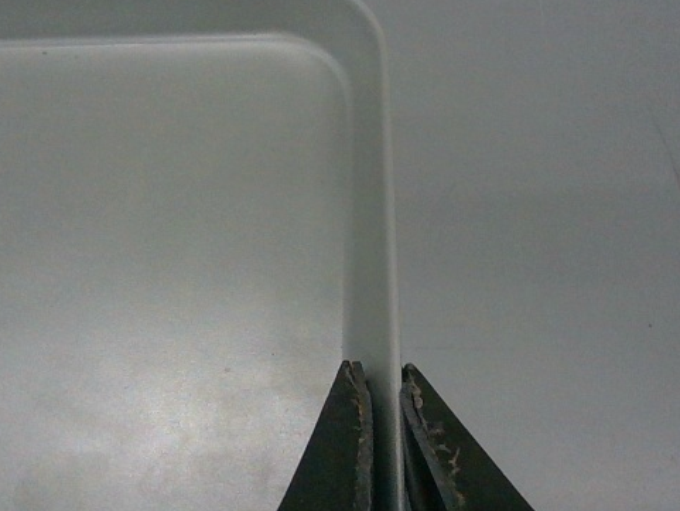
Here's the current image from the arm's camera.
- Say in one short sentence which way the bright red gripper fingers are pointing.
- The gripper fingers are black, not bright red, and they point up in the image.
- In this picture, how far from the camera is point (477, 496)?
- 69 mm
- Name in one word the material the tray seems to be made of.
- Plastic
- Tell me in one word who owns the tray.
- Unknown
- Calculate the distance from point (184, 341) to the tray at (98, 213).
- 39 mm
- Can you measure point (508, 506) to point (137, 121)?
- 119 mm
